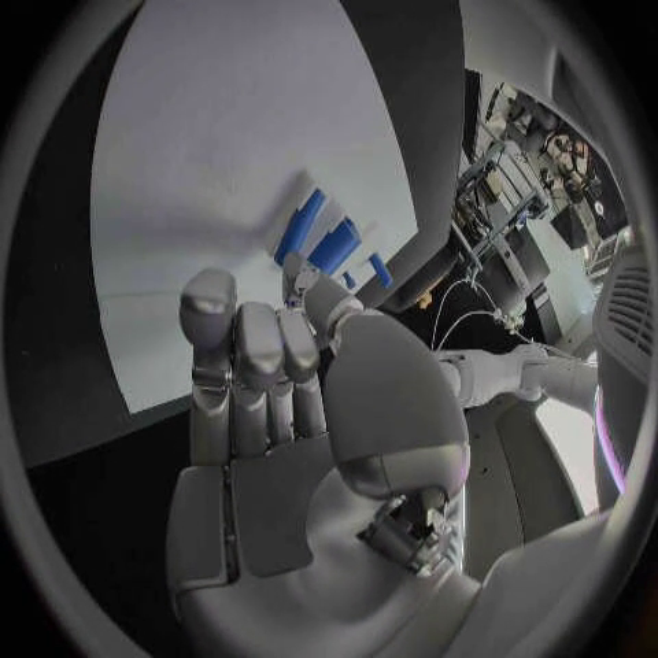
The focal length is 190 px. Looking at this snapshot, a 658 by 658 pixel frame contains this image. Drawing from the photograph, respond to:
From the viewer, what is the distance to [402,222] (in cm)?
24.2

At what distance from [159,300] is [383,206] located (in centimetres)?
22.9

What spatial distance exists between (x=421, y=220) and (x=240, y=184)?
12.04 inches

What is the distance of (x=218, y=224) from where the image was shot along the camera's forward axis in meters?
0.10

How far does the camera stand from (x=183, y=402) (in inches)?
11.18

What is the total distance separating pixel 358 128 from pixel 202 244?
12.4cm

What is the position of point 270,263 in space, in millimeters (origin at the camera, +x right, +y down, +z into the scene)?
(-48, -47, 160)

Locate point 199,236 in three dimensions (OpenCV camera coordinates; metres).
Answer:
(-0.080, -0.047, 0.098)

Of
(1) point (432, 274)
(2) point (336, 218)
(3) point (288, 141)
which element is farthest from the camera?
(1) point (432, 274)

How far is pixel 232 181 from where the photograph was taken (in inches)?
3.39

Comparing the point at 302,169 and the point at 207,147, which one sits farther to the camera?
the point at 302,169

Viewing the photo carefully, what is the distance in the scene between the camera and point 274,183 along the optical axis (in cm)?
10.3

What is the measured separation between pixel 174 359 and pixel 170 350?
0.076 feet

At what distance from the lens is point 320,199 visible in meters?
0.12

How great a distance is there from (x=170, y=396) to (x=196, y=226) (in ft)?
0.87

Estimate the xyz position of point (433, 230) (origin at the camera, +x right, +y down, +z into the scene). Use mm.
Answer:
(262, -185, 371)

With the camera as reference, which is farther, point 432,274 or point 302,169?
point 432,274

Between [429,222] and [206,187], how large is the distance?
38.4 cm

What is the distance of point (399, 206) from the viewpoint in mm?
204

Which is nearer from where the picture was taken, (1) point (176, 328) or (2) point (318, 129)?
(2) point (318, 129)

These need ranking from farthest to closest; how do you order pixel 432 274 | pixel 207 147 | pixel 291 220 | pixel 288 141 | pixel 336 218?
pixel 432 274 → pixel 336 218 → pixel 291 220 → pixel 288 141 → pixel 207 147

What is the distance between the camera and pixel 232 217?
0.10 meters

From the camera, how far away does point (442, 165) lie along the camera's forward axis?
0.579ft
